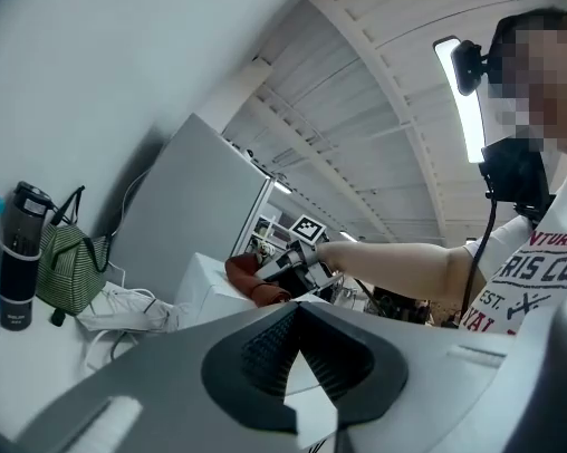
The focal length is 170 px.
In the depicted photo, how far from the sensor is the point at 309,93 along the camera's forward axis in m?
1.642

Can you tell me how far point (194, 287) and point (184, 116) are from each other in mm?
1069

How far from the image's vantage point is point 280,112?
82.36 inches

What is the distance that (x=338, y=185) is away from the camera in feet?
9.592

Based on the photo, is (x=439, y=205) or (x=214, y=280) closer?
(x=214, y=280)

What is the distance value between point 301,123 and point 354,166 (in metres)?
1.102

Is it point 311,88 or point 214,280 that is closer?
point 214,280

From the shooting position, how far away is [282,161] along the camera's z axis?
3.226m

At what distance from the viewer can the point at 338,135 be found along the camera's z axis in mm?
2084

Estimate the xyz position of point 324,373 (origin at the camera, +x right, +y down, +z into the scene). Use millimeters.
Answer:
(23, 88, 80)

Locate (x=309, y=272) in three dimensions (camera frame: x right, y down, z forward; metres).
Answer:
(0.055, 0.099, 0.347)

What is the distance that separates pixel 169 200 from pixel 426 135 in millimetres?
2442

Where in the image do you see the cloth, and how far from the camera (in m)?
[252, 277], 0.326 m

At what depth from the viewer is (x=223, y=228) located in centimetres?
78.7

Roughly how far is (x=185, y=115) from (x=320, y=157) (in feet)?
7.111

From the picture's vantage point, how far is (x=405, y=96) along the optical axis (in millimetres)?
1162

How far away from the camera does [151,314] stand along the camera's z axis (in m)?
0.419

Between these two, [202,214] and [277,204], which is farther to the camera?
[277,204]
